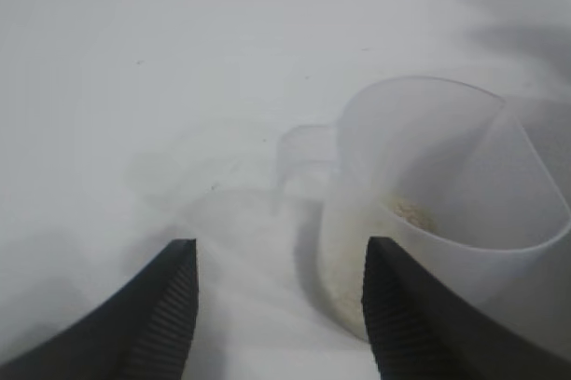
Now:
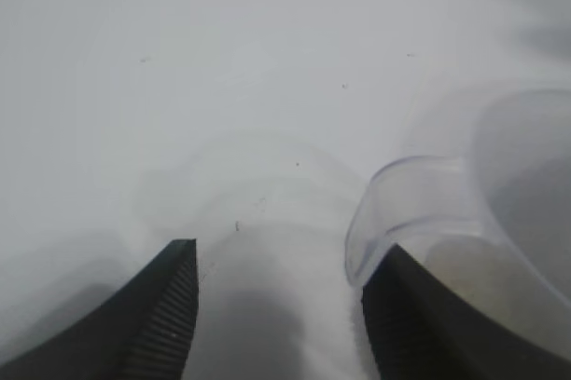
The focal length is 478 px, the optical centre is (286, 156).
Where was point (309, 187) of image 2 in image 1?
[272, 161]
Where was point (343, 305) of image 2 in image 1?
[295, 247]
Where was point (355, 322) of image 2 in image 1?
[303, 260]
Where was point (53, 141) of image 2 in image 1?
[69, 131]
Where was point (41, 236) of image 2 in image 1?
[63, 202]
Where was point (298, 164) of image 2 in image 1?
[264, 144]
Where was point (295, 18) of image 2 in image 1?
[269, 22]
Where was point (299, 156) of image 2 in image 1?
[266, 138]
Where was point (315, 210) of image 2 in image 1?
[277, 179]
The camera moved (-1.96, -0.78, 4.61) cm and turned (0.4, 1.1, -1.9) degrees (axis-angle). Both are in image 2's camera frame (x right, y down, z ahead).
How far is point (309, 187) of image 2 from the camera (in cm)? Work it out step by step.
Match in image 1: (272, 161)
Lens distortion: small
Without the rotation = (272, 161) rotated by (-0.4, -1.1, 1.9) degrees = (263, 164)
Parallax in x = 263 − 309 = -46 px
Pixels from centre = 263 − 286 = -23 px
Depth = (focal length × move right − pixels from centre × move ahead) / parallax = (478 × (-1.96) − (-23) × 4.61) / (-46) = (-936.88 − (-106.03)) / (-46) = -830.85 / (-46) = 18.1 cm
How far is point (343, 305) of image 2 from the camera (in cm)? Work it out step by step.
Match in image 1: (295, 247)
Lens distortion: small
Without the rotation = (295, 247) rotated by (-0.4, -1.1, 1.9) degrees = (283, 251)
Parallax in x = 283 − 343 = -60 px
Pixels from centre = 283 − 286 = -3 px
Depth = (focal length × move right − pixels from centre × move ahead) / parallax = (478 × (-1.96) − (-3) × 4.61) / (-60) = (-936.88 − (-13.83)) / (-60) = -923.05 / (-60) = 15.4 cm
